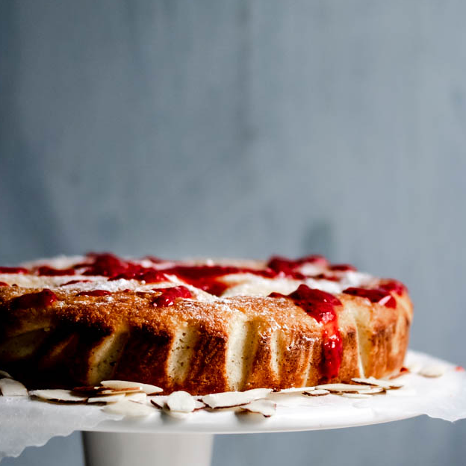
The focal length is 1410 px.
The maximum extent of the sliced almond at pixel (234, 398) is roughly 0.022 m.
